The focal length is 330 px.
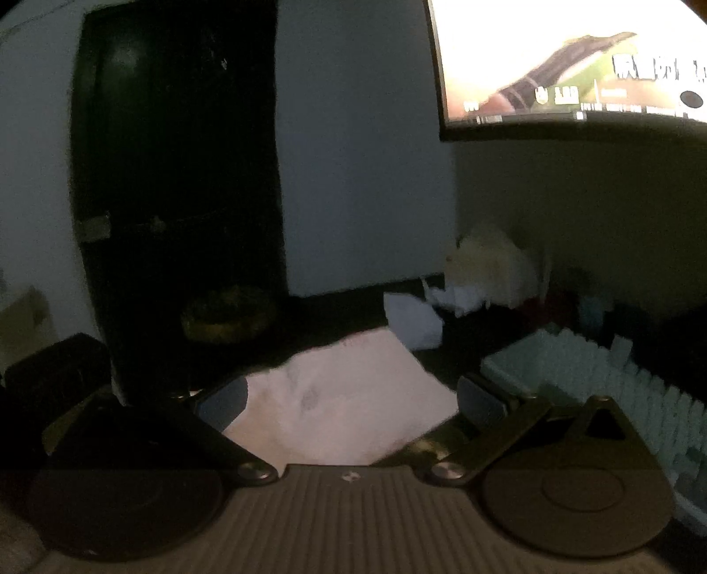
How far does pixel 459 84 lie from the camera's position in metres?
0.305

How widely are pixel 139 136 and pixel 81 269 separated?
1.621 ft

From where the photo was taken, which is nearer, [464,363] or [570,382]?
[570,382]

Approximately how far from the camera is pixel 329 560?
4.0 cm

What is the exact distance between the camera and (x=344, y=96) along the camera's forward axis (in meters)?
0.938

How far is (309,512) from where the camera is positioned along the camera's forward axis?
1.98 inches

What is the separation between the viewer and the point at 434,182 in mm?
797

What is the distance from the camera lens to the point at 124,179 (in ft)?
2.733

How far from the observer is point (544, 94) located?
0.217 meters

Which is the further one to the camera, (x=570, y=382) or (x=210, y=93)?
(x=210, y=93)

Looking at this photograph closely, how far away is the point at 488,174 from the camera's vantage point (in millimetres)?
649

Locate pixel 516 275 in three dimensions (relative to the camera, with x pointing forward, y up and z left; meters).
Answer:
(0.440, 0.044, -0.229)

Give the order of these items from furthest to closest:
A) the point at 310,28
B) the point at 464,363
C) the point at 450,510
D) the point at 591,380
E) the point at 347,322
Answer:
the point at 310,28 > the point at 347,322 > the point at 464,363 > the point at 591,380 > the point at 450,510

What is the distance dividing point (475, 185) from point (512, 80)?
0.477 metres

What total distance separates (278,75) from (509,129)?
0.984 meters

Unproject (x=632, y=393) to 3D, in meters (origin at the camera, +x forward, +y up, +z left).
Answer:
(0.231, -0.086, -0.267)

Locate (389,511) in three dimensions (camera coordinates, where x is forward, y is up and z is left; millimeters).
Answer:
(51, -37, -5)

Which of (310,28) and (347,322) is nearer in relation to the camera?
(347,322)

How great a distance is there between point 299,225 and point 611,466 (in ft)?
3.688

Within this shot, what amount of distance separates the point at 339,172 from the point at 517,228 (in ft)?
2.075

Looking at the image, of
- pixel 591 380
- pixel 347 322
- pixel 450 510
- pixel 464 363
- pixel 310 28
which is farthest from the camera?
pixel 310 28

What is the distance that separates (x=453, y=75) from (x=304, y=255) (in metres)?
0.885

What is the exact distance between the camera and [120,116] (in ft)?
2.460
